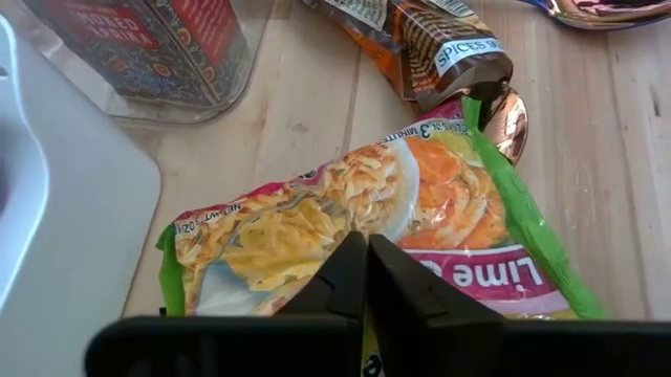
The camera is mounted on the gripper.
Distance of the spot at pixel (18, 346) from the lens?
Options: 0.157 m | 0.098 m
0.098 m
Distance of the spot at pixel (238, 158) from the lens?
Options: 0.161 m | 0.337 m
0.161 m
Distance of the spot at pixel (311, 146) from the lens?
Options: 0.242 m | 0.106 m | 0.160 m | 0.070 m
0.160 m
